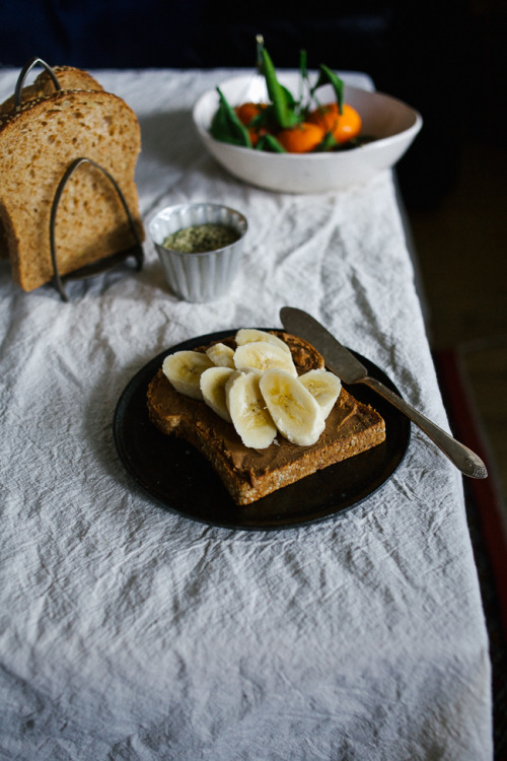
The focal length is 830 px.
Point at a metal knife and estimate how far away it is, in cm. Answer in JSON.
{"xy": [361, 375], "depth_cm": 60.5}
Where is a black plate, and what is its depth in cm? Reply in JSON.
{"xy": [209, 491], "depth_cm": 53.2}
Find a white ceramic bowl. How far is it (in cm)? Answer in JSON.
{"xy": [312, 165], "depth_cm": 81.8}
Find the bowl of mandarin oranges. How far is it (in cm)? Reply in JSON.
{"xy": [302, 129], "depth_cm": 84.0}
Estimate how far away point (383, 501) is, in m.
0.54
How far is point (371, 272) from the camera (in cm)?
76.4
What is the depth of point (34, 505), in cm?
54.6
